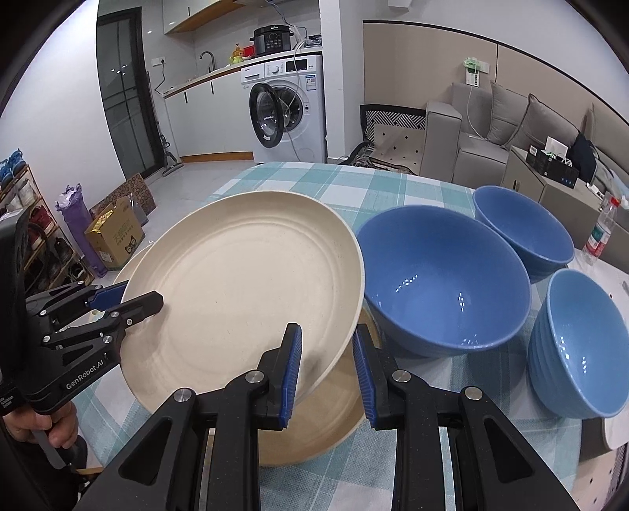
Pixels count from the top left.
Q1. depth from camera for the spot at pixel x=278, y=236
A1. 7.8 inches

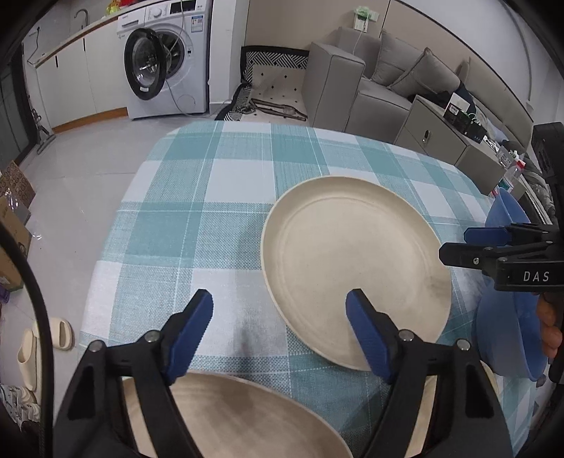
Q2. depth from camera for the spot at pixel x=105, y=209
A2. 28.2 inches

